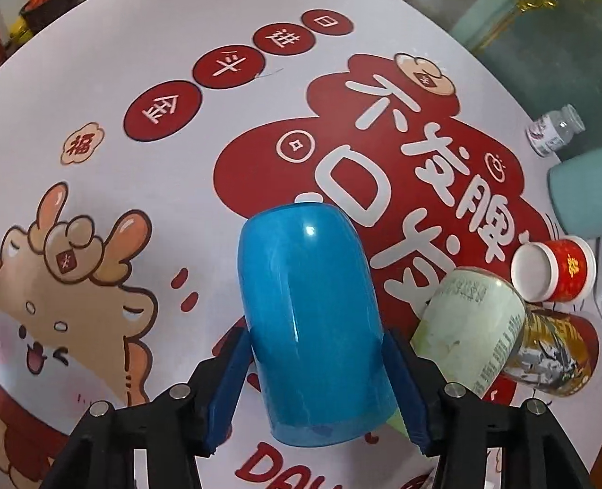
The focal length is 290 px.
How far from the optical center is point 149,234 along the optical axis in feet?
0.529

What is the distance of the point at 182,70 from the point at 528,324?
324mm

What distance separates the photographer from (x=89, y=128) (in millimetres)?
166

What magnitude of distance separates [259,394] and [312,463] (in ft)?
0.200

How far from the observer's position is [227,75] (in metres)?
0.200

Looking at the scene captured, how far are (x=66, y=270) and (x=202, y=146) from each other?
0.405 feet

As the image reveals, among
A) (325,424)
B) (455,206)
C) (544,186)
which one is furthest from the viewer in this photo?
(544,186)

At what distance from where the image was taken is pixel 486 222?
226mm

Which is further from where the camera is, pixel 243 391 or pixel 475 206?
pixel 475 206

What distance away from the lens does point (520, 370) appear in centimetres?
14.6

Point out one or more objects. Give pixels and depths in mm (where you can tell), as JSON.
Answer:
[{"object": "white label", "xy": [550, 132]}, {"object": "light teal mug", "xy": [596, 186]}, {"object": "pale green labelled can", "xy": [473, 323], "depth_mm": 133}, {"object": "glossy blue plastic cup", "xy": [310, 319], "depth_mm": 104}]

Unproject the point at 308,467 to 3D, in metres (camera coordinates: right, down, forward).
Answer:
(0.003, 0.143, 0.147)

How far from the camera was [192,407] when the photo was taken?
0.069 metres

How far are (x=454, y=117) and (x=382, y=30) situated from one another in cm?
14.0

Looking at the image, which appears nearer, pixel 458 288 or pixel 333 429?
pixel 333 429

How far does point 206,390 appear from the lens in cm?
7.5

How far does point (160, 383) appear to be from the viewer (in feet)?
0.466

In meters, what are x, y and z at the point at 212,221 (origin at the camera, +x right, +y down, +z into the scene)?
(-0.054, -0.015, 0.172)
